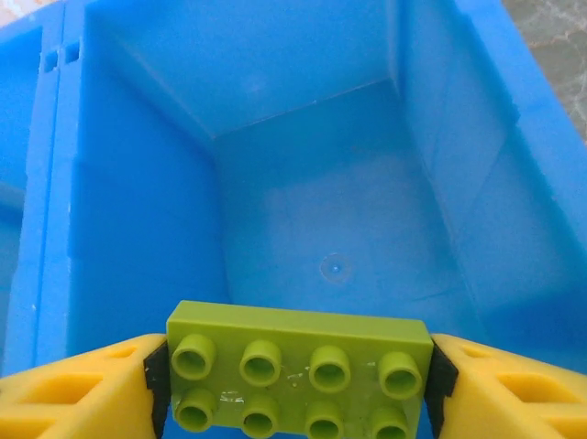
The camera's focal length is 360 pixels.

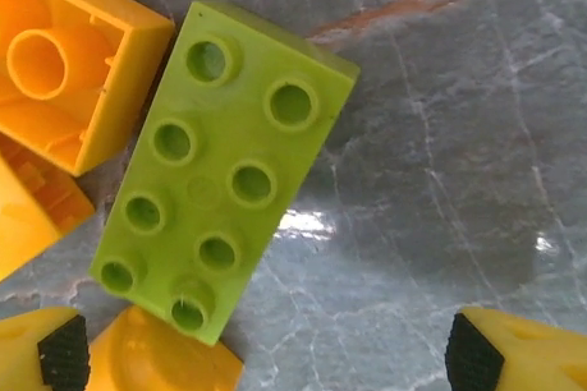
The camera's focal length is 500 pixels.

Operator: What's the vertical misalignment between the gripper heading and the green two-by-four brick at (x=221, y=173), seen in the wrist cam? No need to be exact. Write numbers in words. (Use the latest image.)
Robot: up by one inch
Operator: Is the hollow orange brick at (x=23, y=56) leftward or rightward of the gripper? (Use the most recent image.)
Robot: left
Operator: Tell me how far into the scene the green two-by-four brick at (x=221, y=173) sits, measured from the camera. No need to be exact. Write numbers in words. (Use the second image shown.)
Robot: four inches
